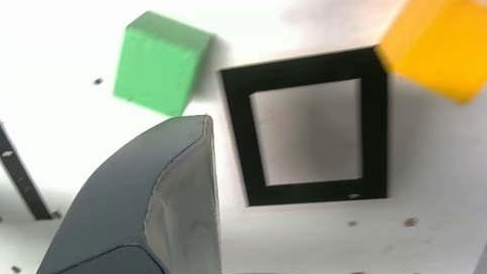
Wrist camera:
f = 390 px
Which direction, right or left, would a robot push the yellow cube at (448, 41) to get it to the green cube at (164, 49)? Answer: left
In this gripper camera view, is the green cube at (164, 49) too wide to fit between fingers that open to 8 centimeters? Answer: No
